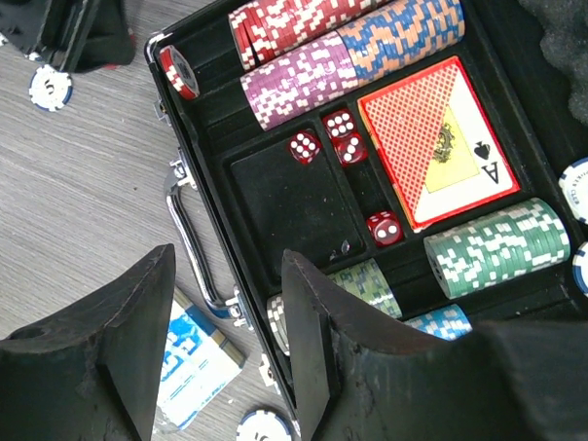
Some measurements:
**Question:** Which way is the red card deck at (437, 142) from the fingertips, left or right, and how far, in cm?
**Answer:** right by 13.0 cm

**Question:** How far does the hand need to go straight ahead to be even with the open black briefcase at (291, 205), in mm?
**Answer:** 113 mm

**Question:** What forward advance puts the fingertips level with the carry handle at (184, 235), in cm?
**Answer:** 10.7 cm

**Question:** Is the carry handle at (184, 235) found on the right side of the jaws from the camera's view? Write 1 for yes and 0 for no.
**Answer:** 0

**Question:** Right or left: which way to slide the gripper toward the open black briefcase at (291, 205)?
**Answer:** right

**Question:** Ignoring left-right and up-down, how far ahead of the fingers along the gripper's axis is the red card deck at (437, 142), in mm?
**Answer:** 118 mm

